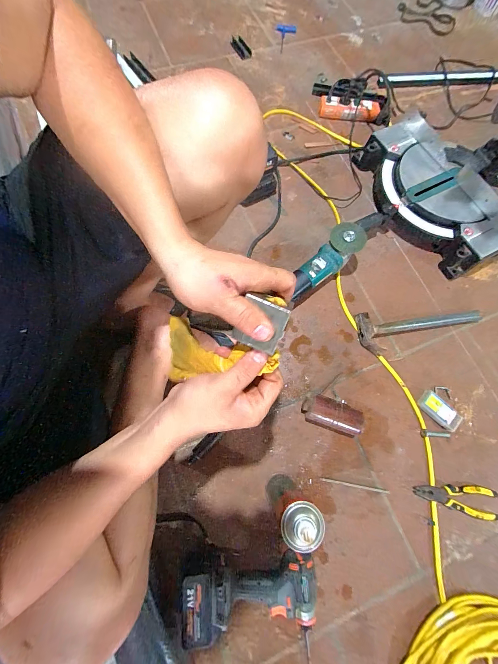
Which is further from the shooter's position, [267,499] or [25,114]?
[25,114]

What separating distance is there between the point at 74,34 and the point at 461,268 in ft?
2.869

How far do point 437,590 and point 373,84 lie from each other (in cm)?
144.3

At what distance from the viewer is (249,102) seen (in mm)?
294

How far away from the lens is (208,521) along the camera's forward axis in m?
0.532

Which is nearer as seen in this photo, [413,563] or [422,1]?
[413,563]

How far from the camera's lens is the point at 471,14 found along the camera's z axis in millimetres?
1173

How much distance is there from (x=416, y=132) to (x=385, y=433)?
2.765ft

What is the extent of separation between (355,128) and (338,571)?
1233mm

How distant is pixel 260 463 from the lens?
0.579m

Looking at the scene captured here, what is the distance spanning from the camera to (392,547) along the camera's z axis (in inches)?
21.55

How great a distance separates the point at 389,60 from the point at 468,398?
4.359ft

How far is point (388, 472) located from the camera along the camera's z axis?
0.586 metres

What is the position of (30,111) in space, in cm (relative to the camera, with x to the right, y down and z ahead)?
(-71.1, -71.7, 86.9)

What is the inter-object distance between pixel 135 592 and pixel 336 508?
39.7 centimetres

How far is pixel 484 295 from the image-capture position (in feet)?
2.445

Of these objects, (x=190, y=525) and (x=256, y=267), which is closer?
(x=256, y=267)

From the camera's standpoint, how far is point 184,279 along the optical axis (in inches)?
10.01

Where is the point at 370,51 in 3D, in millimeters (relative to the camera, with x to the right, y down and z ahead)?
(490, -1127, 1075)

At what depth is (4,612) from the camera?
249mm

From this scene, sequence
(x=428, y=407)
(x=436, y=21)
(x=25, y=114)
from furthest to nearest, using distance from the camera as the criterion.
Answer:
(x=436, y=21), (x=25, y=114), (x=428, y=407)

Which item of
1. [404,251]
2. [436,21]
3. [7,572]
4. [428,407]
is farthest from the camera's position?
[436,21]

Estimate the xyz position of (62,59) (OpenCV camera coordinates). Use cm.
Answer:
(-15.5, -22.6, 22.2)
